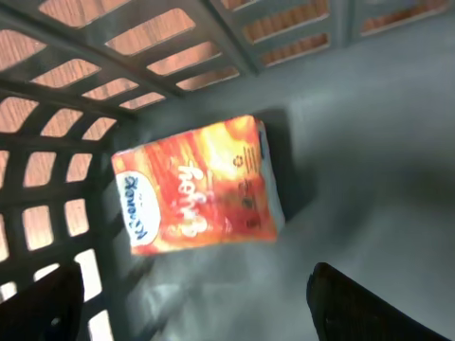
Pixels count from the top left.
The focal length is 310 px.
How far are the tips of the gripper jaws from the orange packet located at (199,185) in cm?
5 centimeters.
